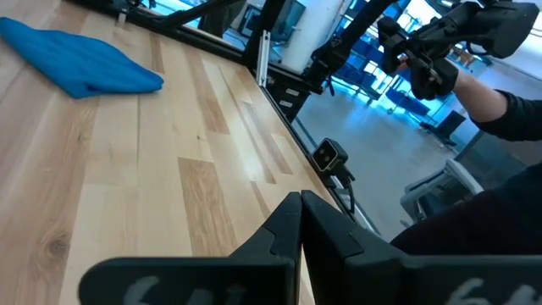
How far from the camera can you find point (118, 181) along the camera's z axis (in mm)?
259

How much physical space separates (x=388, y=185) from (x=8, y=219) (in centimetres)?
288.2

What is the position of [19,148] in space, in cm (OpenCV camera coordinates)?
(-22.1, -0.6, 23.6)

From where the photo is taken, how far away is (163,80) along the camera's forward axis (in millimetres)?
441

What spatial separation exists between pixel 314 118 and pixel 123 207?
310.5 cm

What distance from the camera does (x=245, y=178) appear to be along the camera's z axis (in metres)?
0.361

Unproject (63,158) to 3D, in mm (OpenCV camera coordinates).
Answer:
(-194, 3, 250)

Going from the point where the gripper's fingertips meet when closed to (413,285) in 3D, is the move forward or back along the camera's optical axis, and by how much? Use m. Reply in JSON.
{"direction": "back", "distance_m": 0.074}

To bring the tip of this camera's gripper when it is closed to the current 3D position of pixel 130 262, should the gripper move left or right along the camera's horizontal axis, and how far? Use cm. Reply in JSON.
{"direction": "left", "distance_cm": 2.9}

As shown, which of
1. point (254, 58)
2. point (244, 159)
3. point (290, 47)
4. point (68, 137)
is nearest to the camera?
point (68, 137)

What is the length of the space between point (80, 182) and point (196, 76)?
35.8 cm

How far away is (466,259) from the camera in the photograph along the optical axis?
3.5 centimetres

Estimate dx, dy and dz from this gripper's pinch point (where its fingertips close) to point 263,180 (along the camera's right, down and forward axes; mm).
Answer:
(-24, 15, 269)

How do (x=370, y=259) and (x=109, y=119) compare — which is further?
(x=109, y=119)

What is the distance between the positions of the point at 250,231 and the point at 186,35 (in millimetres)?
561

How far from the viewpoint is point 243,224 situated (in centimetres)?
29.6

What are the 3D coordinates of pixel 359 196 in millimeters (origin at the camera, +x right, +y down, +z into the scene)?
(720, 344, 2305)

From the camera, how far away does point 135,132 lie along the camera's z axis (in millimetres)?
328

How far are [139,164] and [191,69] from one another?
0.333 metres

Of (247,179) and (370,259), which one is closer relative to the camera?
(370,259)

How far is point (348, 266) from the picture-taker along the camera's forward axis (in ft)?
0.182

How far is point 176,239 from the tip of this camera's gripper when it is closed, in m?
0.173

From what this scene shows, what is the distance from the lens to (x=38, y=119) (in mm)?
271

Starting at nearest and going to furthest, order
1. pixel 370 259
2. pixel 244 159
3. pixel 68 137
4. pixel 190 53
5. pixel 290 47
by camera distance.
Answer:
pixel 370 259, pixel 68 137, pixel 244 159, pixel 190 53, pixel 290 47

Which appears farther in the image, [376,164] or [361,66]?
[361,66]

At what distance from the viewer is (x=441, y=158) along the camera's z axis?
14.451 ft

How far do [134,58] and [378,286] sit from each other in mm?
541
